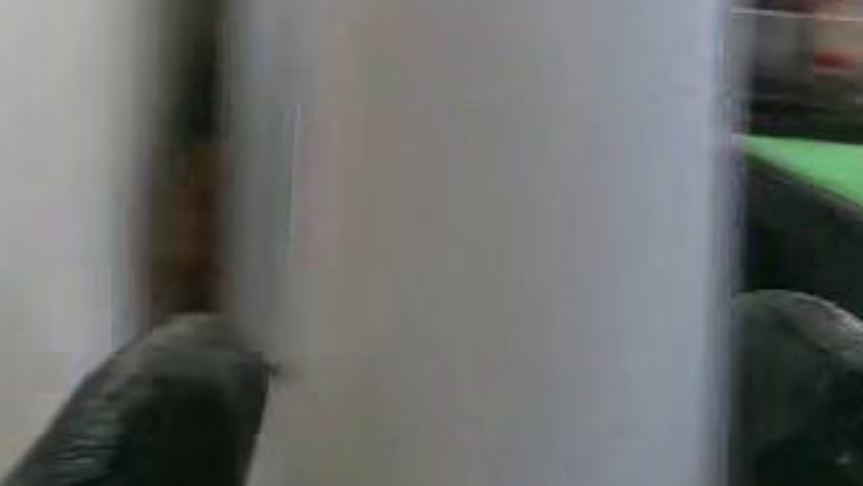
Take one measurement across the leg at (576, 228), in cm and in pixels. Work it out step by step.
Physical size ≈ 3.0 cm
Edges: (307, 223), (728, 232)
Apparent size = √((728 - 307)² + (232 - 223)²) = 421 px
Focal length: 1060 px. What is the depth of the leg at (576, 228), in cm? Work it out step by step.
Depth = focal length × physical size / apparent size = 1060 × 3.0 / 421 = 7.6 cm
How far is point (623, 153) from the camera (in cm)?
7.3
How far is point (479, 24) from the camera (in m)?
0.07
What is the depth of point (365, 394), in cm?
7.2
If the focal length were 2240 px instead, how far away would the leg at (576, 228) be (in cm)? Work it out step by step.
Depth = focal length × physical size / apparent size = 2240 × 3.0 / 421 = 16.0 cm
